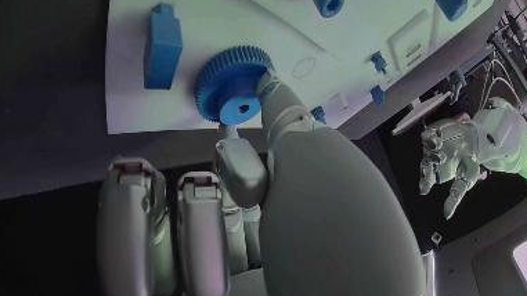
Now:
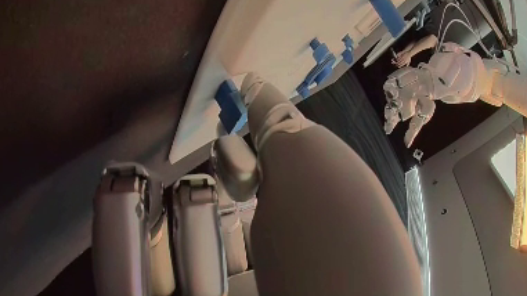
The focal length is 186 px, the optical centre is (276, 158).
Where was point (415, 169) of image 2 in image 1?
[432, 254]
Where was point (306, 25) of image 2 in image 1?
out of view
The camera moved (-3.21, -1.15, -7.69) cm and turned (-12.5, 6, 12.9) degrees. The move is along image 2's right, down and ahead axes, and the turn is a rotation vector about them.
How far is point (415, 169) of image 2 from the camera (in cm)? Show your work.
Match in image 1: (432, 254)
Lens distortion: too large to triangulate
Estimated depth ~ 253.6 cm
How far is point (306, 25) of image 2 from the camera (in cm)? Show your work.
Match in image 1: out of view, so can't triangulate
Estimated depth ~ 11.4 cm
